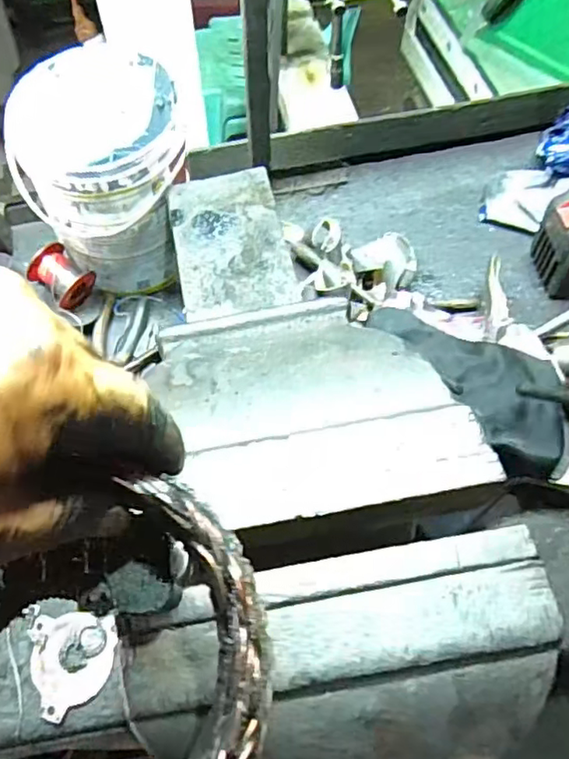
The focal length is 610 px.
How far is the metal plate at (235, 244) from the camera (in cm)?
54.6
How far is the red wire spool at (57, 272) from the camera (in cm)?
67.1
